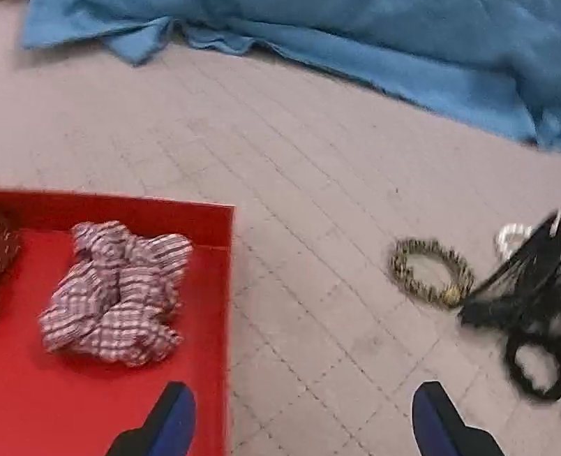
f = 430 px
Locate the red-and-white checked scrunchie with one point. (118, 295)
